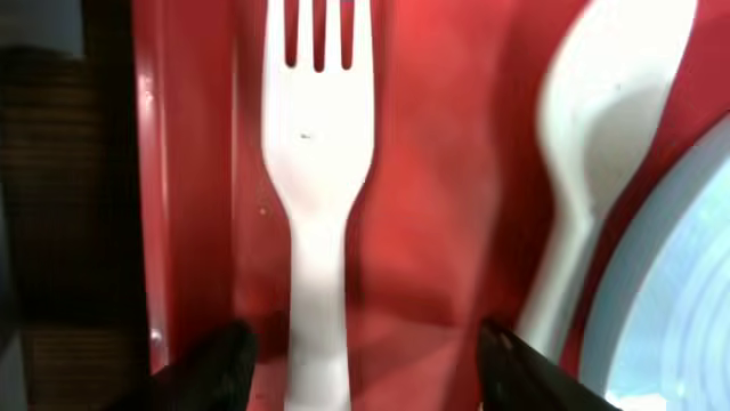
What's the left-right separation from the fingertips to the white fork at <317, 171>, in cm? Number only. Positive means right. -1.0
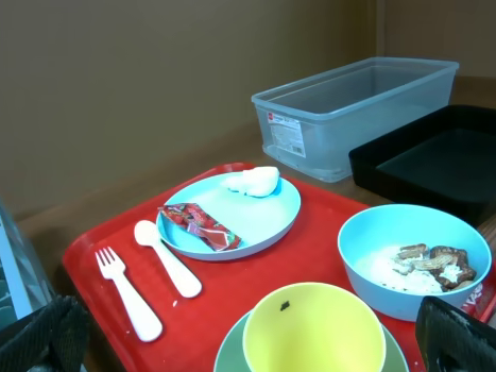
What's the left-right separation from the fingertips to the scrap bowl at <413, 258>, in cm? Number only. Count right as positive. 15.3
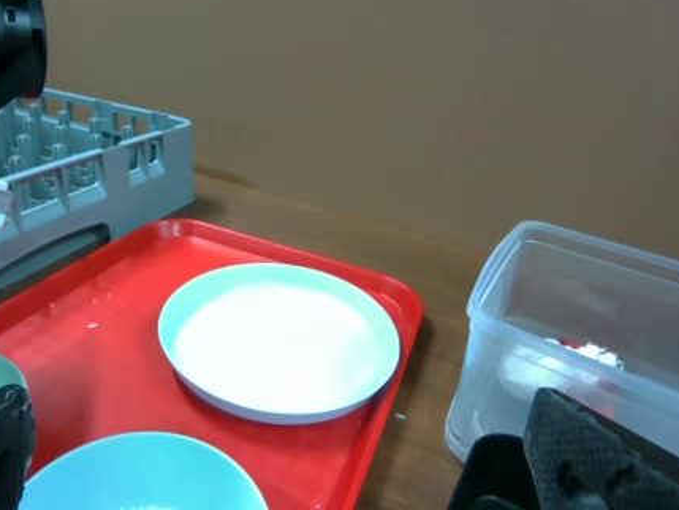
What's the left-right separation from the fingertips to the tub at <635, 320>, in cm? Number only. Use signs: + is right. 27.4
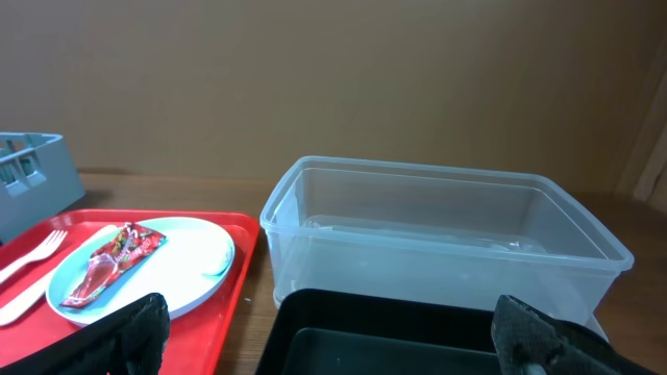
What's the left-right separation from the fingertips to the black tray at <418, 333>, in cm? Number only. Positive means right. 7.9
